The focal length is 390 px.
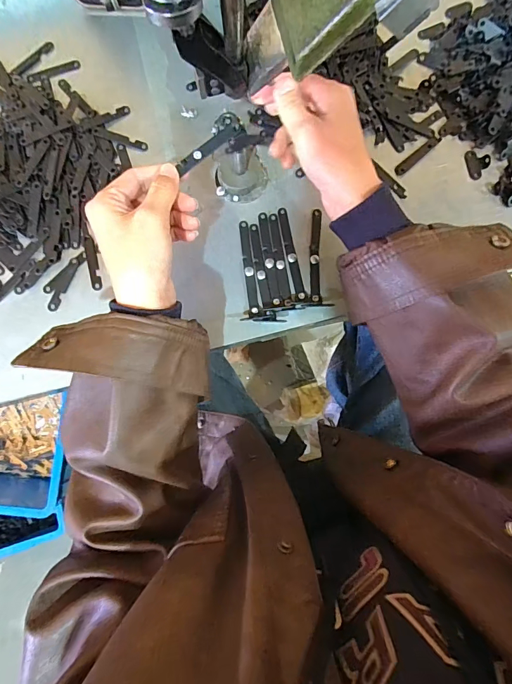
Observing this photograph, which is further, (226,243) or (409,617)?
(226,243)

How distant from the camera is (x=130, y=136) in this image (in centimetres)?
37.5

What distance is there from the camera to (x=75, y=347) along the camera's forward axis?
0.817ft

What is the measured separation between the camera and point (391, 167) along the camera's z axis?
37.6cm

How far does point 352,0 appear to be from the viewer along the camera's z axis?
0.177m

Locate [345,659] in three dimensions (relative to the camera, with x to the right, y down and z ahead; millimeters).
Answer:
(44, 156, 194)

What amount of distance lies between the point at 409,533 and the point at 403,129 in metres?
0.352

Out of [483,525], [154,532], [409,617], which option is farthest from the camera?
[154,532]

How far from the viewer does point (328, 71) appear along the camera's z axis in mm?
371

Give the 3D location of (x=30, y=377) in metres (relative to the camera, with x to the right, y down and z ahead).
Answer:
(-0.201, 0.032, 0.350)

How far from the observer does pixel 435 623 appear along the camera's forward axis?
0.182 meters

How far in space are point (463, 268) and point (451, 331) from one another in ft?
0.135

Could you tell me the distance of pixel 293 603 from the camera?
0.668 feet

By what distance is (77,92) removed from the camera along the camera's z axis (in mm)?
379

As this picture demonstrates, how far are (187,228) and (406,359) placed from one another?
19.3 centimetres

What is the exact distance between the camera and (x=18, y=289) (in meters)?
0.357

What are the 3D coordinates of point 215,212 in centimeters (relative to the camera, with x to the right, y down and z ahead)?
(-3.8, -12.1, 36.8)

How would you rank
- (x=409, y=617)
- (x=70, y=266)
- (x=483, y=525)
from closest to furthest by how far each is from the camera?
1. (x=409, y=617)
2. (x=483, y=525)
3. (x=70, y=266)

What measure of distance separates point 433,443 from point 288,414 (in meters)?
0.716

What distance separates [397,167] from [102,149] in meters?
0.280

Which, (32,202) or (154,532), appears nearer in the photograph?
(154,532)

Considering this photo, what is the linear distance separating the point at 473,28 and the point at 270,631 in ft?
1.736

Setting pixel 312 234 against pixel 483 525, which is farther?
pixel 312 234
